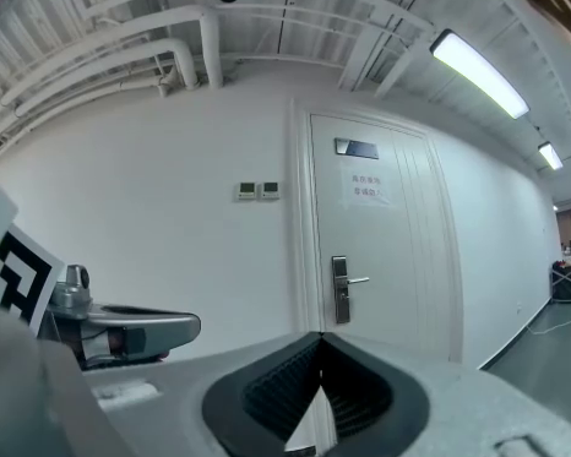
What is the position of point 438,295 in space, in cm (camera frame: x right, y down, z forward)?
(90.9, 41.1, 84.4)

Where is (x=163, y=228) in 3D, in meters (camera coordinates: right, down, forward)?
(-0.570, -0.004, 0.819)

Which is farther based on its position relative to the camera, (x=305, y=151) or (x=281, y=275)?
(x=305, y=151)

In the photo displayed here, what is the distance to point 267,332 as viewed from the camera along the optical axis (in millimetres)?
763

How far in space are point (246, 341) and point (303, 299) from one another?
31.5cm

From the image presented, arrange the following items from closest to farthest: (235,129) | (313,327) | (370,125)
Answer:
(313,327), (235,129), (370,125)

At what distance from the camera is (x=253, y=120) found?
0.966 m

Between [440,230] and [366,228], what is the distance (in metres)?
0.559

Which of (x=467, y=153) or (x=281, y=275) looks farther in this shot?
(x=467, y=153)

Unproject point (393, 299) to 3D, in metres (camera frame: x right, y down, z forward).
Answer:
(0.563, 0.379, 0.829)

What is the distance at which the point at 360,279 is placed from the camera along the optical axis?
835mm

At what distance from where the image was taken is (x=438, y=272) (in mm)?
874

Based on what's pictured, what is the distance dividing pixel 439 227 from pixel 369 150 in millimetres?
672

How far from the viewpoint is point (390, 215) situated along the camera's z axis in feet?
3.035

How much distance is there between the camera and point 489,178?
1.110 metres

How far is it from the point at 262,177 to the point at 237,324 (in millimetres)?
686

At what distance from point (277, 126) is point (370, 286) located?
98.6cm

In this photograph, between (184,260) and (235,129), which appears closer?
(184,260)

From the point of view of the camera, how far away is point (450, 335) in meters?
0.794

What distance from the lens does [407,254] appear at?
88.5 cm

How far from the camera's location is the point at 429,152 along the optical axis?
104.6cm

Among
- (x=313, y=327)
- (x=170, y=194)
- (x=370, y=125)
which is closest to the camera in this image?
(x=313, y=327)

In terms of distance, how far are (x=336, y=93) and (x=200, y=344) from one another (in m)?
1.623
